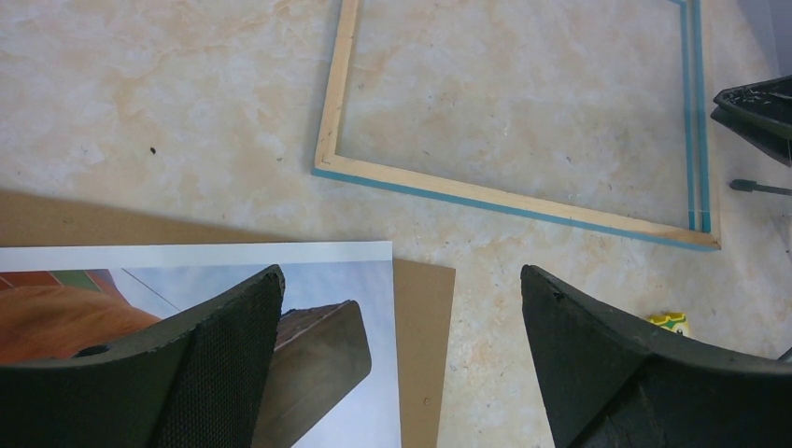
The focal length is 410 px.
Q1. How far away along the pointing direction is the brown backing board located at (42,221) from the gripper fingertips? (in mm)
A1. 97 mm

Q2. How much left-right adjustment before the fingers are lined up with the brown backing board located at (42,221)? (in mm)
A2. left by 248 mm

